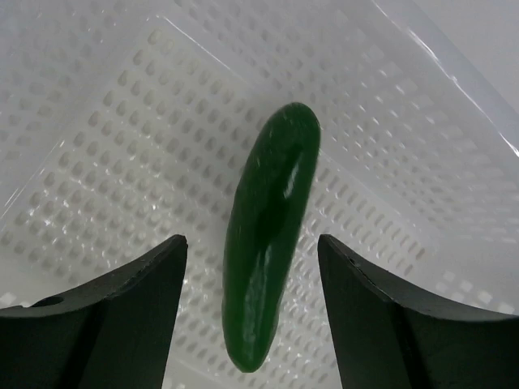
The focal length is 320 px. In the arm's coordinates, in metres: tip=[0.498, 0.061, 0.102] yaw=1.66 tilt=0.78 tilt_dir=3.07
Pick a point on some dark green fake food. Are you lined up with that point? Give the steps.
Dark green fake food: pixel (271, 198)
Spot straight below the gripper: (247, 233)
Gap right in the picture ≈ 0.012 m
Gap up in the picture ≈ 0.019 m
Picture right, in the arm's axes = (cos(yaw), sin(yaw)) = (cos(1.66), sin(1.66)) = (-0.089, 0.996)
Picture up, in the arm's axes = (-sin(yaw), cos(yaw)) = (-0.996, -0.089)
Move = gap right × picture right + gap up × picture up = 0.012 × (-0.089, 0.996) + 0.019 × (-0.996, -0.089) = (-0.020, 0.010) m
Target = tip + move = (0.498, 0.061) + (-0.020, 0.010) = (0.478, 0.071) m
Length of the move = √((-0.020)² + 0.010²) = 0.022 m
Lined up (within 0.02 m)? 0.022 ≥ 0.02, so no
